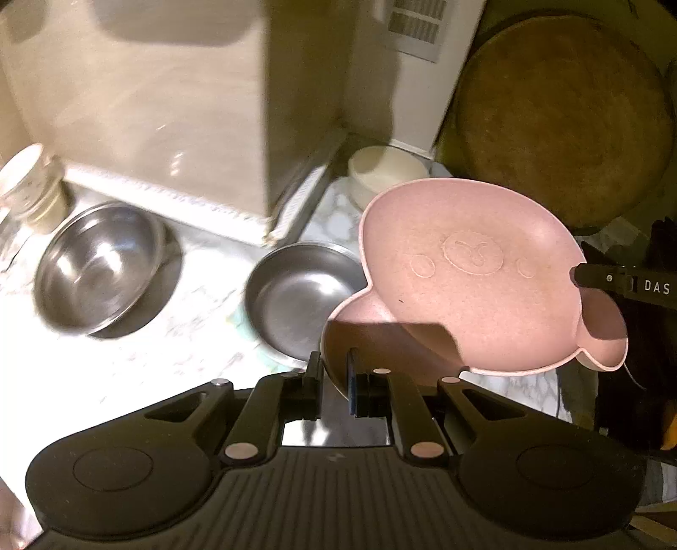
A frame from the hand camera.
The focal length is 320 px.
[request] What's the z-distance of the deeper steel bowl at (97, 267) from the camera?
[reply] The scene depth at the deeper steel bowl at (97, 267) is 33.5 cm.
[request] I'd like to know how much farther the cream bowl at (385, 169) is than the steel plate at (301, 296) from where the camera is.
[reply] The distance from the camera to the cream bowl at (385, 169) exceeds that to the steel plate at (301, 296) by 12.3 cm.
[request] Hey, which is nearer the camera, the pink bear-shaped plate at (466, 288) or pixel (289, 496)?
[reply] In this photo, of the pink bear-shaped plate at (466, 288) and pixel (289, 496), the one closer to the camera is pixel (289, 496).
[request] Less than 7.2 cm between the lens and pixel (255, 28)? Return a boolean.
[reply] False
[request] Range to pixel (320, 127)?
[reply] From the viewpoint of this photo, pixel (320, 127) is 34.0 cm away.
